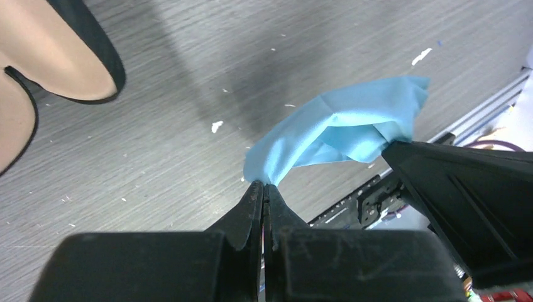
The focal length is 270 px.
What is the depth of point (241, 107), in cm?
20.2
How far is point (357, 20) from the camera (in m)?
0.215
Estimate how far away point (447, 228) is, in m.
0.152
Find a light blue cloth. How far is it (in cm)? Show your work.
Position in the image: (378, 100)
Opposite edges: (248, 151), (420, 109)
Size in the image = √((420 − 248)² + (151 − 109)²) = 177 px
Real size ≈ 10.6 cm
Depth = focal length × real size / size in the image = 270 × 10.6 / 177 = 16.2 cm
